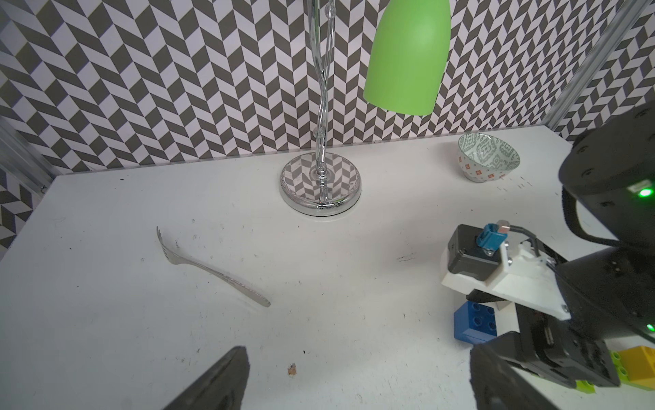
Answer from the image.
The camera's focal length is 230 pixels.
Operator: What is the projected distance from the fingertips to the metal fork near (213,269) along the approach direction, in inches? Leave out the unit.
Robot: 6.9
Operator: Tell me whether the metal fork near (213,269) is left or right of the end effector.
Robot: left
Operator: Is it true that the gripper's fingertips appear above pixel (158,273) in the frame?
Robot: no
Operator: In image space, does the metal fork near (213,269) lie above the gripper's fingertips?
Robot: yes
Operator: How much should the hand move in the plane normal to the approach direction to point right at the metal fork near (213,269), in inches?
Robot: left by 6.8; down by 4.1
